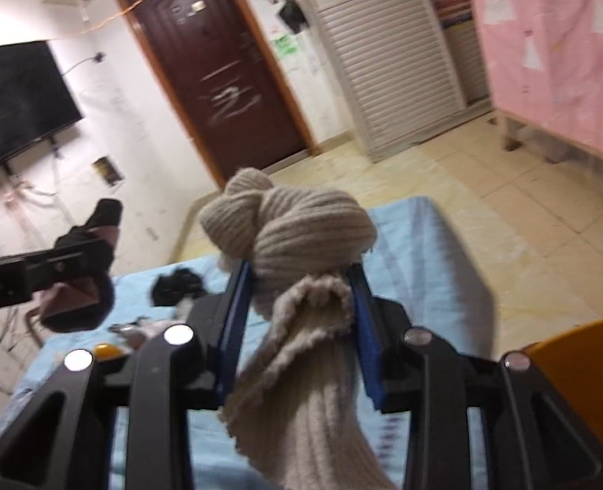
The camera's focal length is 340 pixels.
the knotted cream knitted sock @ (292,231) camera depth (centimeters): 11
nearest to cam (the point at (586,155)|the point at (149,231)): point at (586,155)
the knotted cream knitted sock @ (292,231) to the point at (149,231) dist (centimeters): 212
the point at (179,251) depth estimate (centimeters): 230
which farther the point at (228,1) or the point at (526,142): point at (228,1)
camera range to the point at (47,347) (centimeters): 42
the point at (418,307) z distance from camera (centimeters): 24
